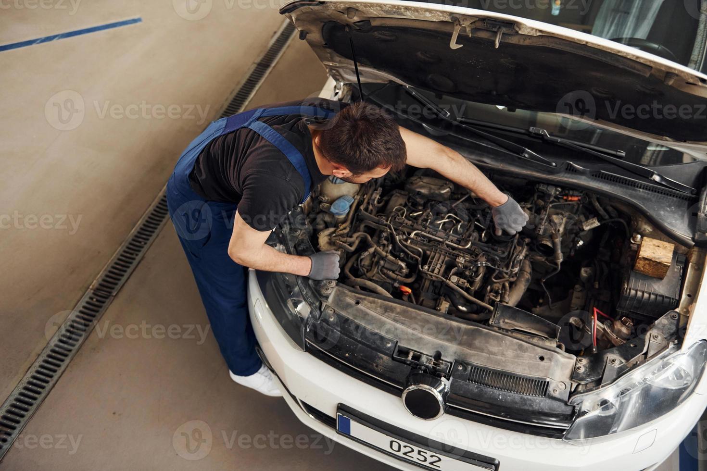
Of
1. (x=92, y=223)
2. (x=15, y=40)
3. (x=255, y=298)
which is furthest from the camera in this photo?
(x=15, y=40)

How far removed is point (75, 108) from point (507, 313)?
3.37 metres

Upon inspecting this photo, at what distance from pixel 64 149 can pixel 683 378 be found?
12.3 ft

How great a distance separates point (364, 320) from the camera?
227 centimetres

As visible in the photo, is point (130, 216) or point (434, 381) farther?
point (130, 216)

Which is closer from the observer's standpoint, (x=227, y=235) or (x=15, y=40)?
(x=227, y=235)

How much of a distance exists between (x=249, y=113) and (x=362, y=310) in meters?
0.91

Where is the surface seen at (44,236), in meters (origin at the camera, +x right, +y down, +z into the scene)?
(-1.85, 0.00, 3.53)

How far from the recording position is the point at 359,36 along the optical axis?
7.93 feet

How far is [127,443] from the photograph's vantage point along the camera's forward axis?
282 centimetres

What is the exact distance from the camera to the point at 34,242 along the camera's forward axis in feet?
11.5

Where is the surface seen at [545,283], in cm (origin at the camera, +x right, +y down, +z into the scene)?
(91, 23, 279)

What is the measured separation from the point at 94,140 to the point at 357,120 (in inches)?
105

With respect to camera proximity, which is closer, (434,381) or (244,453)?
(434,381)

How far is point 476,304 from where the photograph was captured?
7.93 ft

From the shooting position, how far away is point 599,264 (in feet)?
8.55

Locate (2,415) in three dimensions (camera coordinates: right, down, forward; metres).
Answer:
(-1.72, 0.88, 2.90)

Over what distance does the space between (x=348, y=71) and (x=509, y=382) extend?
5.18 feet

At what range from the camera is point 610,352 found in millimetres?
2123

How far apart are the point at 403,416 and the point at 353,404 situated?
189 mm

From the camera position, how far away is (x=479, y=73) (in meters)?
2.38

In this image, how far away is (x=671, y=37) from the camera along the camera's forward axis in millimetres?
2312

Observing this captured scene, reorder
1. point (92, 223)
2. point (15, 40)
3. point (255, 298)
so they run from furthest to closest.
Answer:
point (15, 40) → point (92, 223) → point (255, 298)
